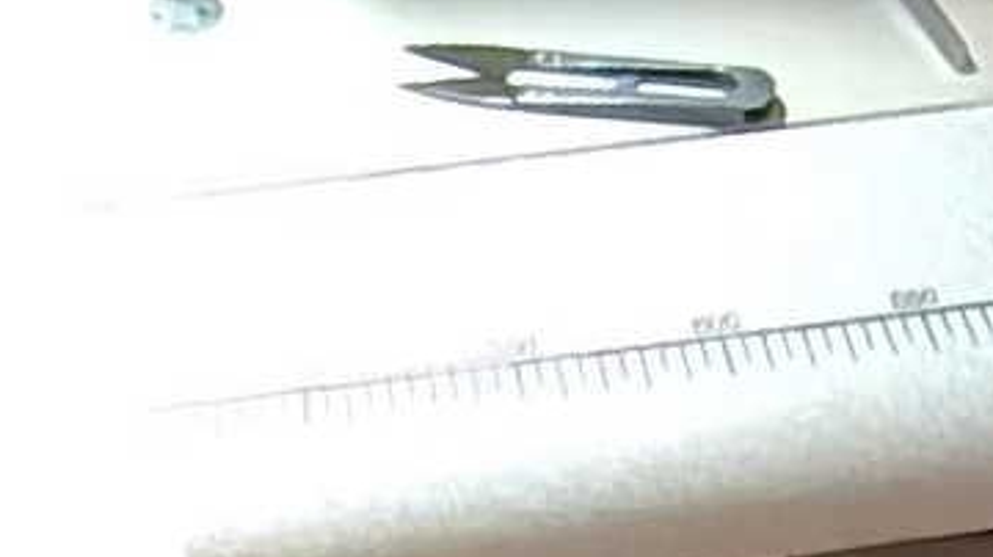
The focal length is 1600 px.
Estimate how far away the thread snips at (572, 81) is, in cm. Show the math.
Endpoints: (403, 85), (782, 117)
Physical span ≈ 10.5 cm
Apparent span = √((782 - 403)² + (117 - 85)²) = 380 px
Depth = focal length · physical span / apparent span = 1600 · 10.5 / 380 = 44.2 cm
